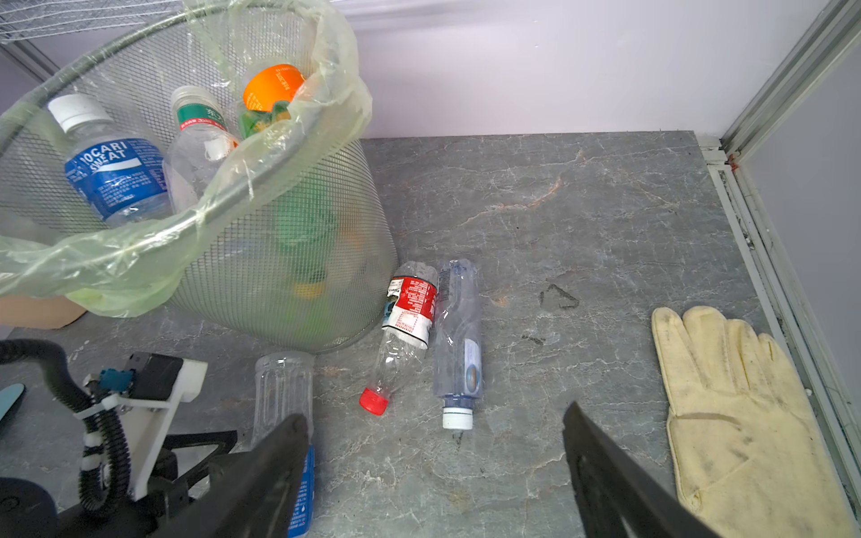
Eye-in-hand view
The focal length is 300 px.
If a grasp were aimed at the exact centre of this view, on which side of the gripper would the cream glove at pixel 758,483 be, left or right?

Right.

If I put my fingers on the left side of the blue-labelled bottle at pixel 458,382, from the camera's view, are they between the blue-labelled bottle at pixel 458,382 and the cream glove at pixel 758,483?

No.

